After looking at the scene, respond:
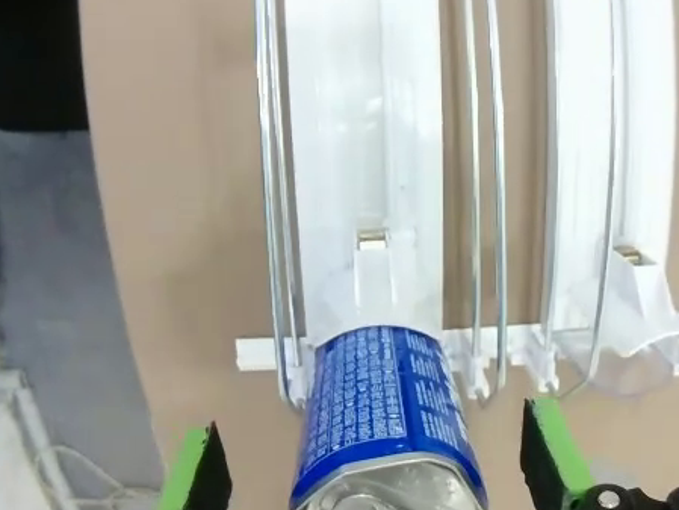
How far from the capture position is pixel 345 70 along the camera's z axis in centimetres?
22.6

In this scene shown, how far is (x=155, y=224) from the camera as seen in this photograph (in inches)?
9.90

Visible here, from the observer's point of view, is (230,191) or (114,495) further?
(114,495)

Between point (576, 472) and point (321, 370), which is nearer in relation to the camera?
point (576, 472)

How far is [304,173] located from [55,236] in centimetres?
117.4

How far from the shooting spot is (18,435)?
4.363 feet

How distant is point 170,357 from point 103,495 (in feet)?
4.744

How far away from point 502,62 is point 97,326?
1261mm

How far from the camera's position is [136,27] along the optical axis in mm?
225

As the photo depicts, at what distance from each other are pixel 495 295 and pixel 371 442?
0.147 meters

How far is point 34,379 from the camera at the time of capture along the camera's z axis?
1.314 m

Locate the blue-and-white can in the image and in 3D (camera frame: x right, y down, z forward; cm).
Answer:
[386, 412], at (1.2, 4.1, 13.6)

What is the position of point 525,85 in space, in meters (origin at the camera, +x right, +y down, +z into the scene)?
(0.083, -0.076, 0.227)

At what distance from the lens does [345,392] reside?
15.1 centimetres

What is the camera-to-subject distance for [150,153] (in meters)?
0.242

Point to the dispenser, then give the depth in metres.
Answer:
(334,109), 0.230 metres

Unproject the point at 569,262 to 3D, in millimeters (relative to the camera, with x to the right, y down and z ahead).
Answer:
(109, 3, 245)

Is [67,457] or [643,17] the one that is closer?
[643,17]

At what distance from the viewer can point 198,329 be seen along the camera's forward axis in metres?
0.266
